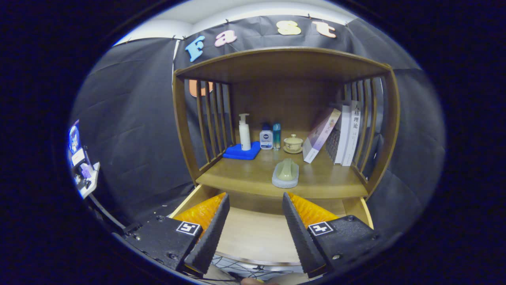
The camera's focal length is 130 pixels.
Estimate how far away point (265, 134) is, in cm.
56.9
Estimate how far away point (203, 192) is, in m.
0.362
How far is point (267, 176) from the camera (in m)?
0.384
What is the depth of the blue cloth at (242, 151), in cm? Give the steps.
Physical span ≈ 16.3 cm
Edges: (223, 155), (260, 149)
Span in the image = √((260 - 223)² + (155 - 149)²) = 37 px
Depth = focal length · physical span / span in the image = 130 · 16.3 / 37 = 57.3 cm
